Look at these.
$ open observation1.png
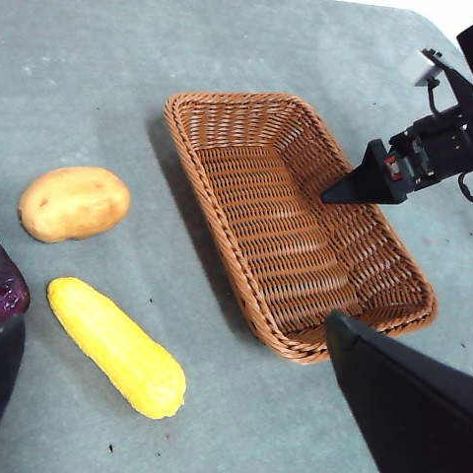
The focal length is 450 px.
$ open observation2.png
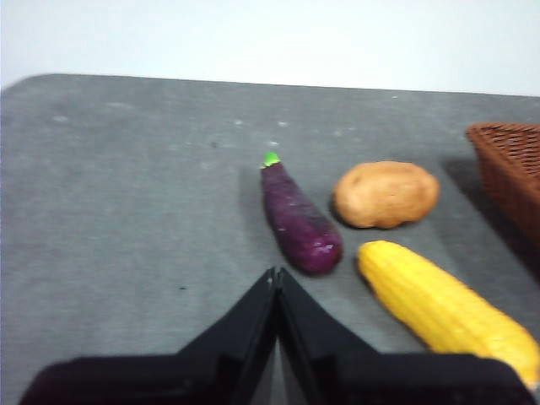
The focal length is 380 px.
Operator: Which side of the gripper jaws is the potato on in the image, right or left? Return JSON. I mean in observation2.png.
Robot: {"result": "right"}
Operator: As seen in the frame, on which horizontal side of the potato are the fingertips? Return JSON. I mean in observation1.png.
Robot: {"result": "right"}
